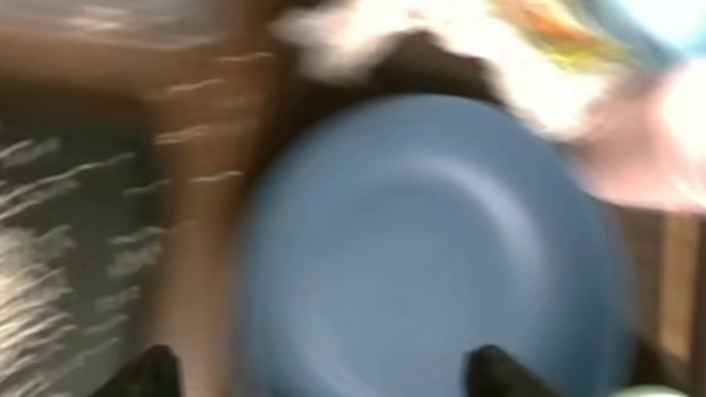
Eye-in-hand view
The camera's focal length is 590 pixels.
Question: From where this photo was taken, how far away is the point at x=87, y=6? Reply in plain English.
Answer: The point at x=87, y=6 lies at roughly 28 cm from the camera.

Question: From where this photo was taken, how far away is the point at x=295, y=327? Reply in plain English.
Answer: The point at x=295, y=327 lies at roughly 31 cm from the camera.

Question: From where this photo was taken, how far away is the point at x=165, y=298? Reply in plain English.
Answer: The point at x=165, y=298 lies at roughly 29 cm from the camera.

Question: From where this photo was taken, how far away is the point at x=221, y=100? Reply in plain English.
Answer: The point at x=221, y=100 lies at roughly 30 cm from the camera.

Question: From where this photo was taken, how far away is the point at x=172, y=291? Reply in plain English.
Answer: The point at x=172, y=291 lies at roughly 29 cm from the camera.

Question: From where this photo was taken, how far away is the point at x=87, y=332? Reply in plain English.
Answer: The point at x=87, y=332 lies at roughly 27 cm from the camera.

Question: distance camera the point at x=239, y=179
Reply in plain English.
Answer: The z-distance from the camera to the point at x=239, y=179 is 30 cm.

